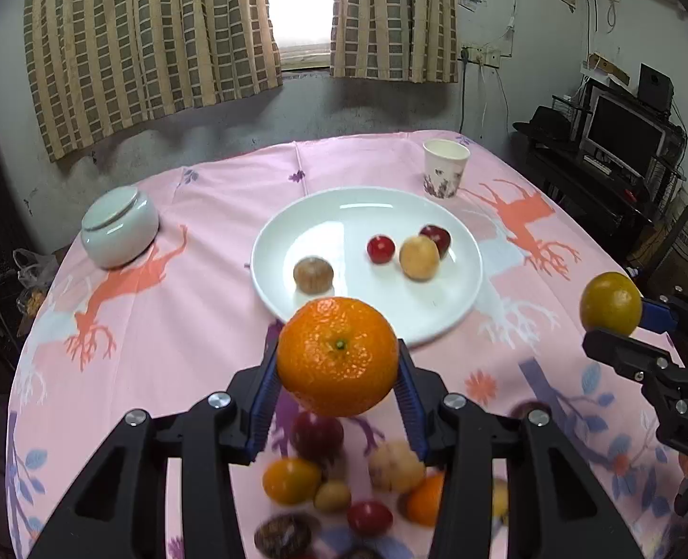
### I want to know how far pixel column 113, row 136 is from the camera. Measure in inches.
28.1 in.

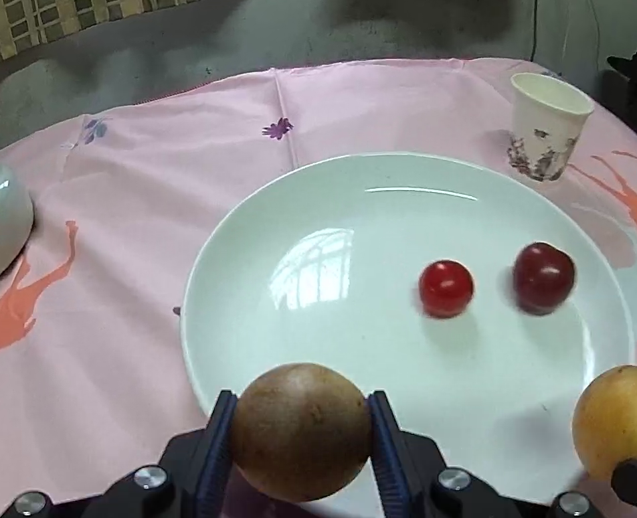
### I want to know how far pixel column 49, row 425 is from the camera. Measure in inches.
7.4 in.

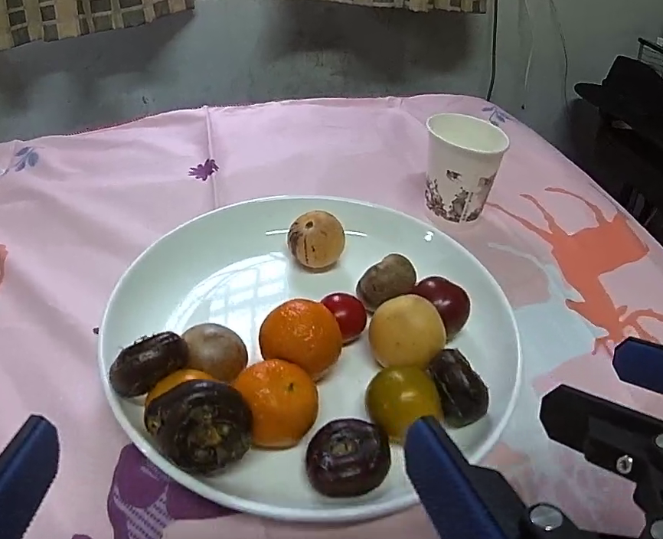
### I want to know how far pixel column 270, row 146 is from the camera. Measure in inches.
19.2 in.

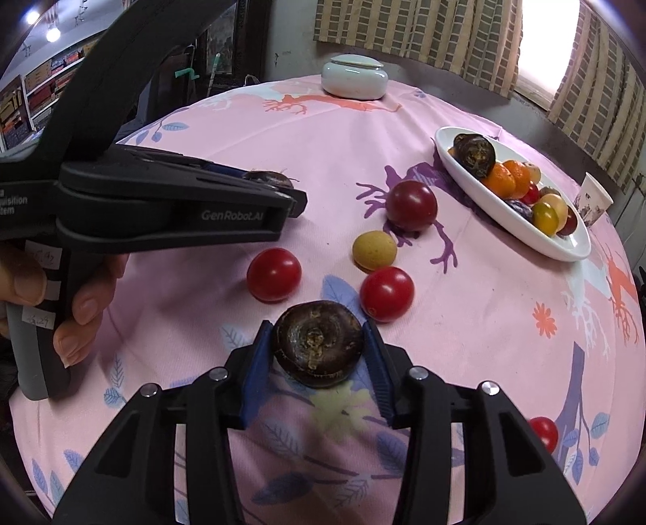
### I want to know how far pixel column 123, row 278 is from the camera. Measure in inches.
5.4 in.

